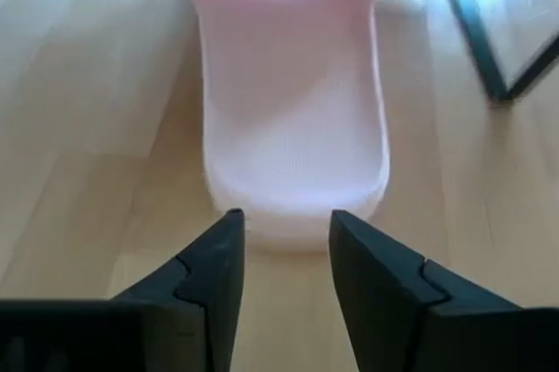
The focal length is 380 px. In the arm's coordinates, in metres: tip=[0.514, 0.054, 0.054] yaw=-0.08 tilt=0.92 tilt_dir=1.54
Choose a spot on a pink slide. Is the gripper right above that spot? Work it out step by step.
Pink slide: pixel (296, 136)
Spot straight below the gripper: (288, 283)
Offset right in the image ≈ 0.007 m
Offset up in the image ≈ 0.067 m
Image right, in the arm's axes = (cos(yaw), sin(yaw)) = (cos(-0.08), sin(-0.08)) = (0.997, -0.080)
Image up, in the arm's axes = (-sin(yaw), cos(yaw)) = (0.080, 0.997)
Move = offset right × image right + offset up × image up = 0.007 × (0.997, -0.080) + 0.067 × (0.080, 0.997) = (0.012, 0.066) m
New position = tip + move = (0.514, 0.054) + (0.012, 0.066) = (0.526, 0.120) m
Length of the move = √(0.012² + 0.066²) = 0.067 m
Lined up (within 0.02 m)? 0.067 ≥ 0.02, so no
